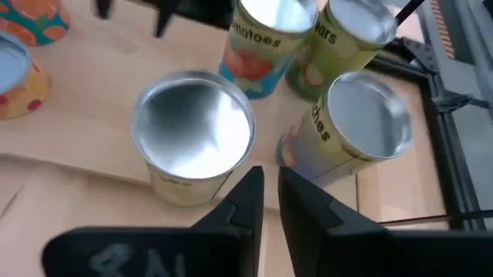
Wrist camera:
Would a hand coming straight in from the right edge of the frame pass the green can @ column 355, row 29's horizontal position before reaching the blue-grey lid @ column 14, row 50's?
Yes
To push the blue-grey lid @ column 14, row 50 toward the green can @ column 355, row 29, which side of the blue-grey lid @ column 14, row 50 does my hand go on, right or left, from the camera's view?
Left
